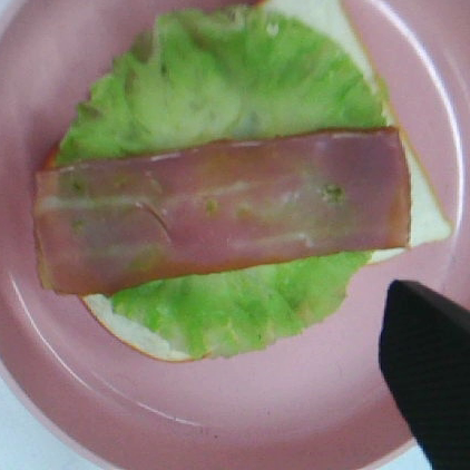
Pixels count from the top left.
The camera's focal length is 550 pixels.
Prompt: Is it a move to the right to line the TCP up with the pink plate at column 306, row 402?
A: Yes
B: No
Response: A

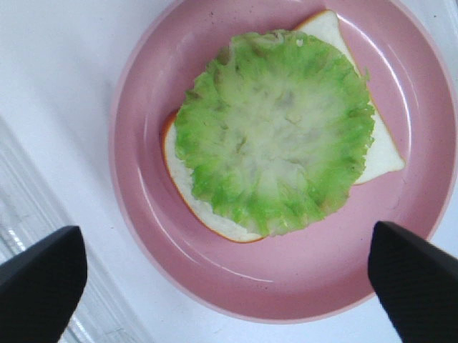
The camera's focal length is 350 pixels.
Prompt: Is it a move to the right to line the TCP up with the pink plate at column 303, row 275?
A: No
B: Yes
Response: B

